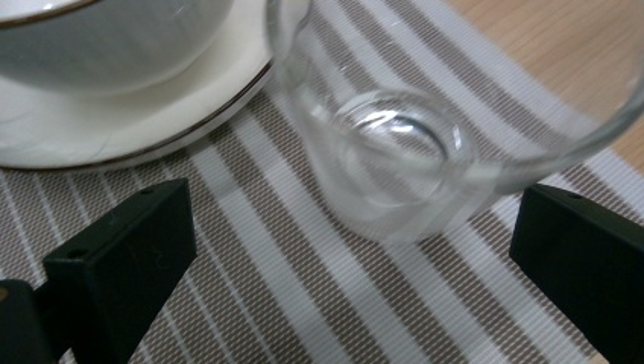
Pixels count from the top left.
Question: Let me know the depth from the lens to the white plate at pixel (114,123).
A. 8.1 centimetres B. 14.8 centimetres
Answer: B.

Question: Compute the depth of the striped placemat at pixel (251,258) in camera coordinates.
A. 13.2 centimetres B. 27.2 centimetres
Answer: A.

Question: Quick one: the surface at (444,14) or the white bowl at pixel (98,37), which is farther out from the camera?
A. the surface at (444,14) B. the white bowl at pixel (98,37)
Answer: A.

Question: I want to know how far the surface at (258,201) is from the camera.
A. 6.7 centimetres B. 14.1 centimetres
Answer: B.

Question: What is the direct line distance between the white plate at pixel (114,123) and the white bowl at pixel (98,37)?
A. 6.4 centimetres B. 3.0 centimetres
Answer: A.

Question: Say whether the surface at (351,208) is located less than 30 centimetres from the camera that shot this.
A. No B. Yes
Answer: B.

